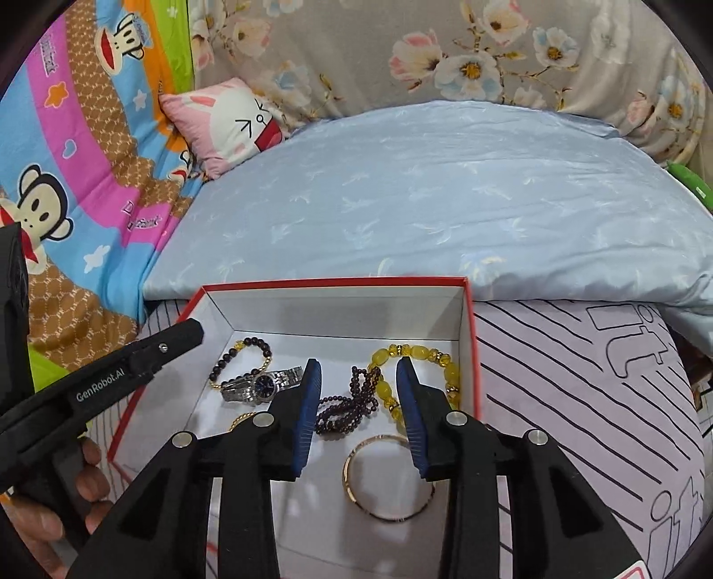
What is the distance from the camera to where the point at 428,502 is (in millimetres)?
131

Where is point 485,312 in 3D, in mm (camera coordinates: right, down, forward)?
(110, 11, 220)

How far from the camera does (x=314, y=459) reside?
0.17 meters

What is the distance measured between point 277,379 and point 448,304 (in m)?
0.14

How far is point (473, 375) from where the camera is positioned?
0.12 m

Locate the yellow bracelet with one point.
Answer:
(419, 356)

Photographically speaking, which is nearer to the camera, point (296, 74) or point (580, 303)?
point (580, 303)

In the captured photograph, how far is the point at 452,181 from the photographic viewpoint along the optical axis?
0.34m

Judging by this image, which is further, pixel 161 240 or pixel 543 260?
pixel 161 240

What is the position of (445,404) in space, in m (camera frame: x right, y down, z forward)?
(0.030, 0.036, 0.086)

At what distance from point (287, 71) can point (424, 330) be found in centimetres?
97.6

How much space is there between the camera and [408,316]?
20.2cm

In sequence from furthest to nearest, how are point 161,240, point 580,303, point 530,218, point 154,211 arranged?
point 154,211, point 161,240, point 530,218, point 580,303

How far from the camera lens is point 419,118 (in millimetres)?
650

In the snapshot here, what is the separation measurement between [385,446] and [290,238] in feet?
0.81

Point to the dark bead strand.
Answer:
[352,405]

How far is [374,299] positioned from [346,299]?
0.02m

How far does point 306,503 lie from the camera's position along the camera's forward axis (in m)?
0.14

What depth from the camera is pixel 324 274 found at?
24.9 centimetres
